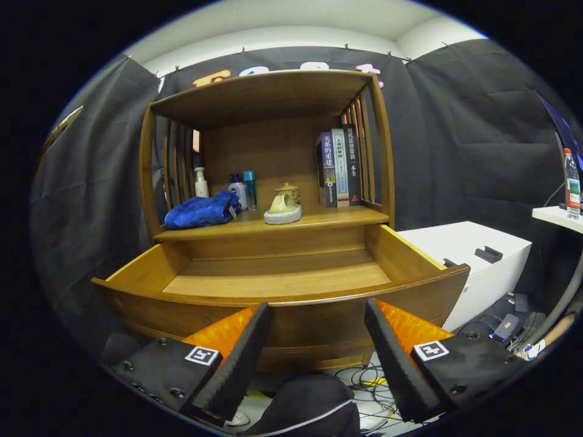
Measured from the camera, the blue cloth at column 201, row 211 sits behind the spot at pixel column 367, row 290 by 32 cm.
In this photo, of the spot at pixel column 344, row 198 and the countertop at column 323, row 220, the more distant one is the spot at pixel column 344, row 198.
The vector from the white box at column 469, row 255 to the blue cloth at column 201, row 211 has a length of 72 cm.
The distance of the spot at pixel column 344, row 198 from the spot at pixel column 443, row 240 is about 38 cm.
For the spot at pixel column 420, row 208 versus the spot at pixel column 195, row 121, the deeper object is the spot at pixel column 420, row 208.
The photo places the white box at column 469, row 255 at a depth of 37 cm.
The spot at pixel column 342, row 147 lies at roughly 52 cm from the camera.
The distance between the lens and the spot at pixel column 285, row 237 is 51 cm.
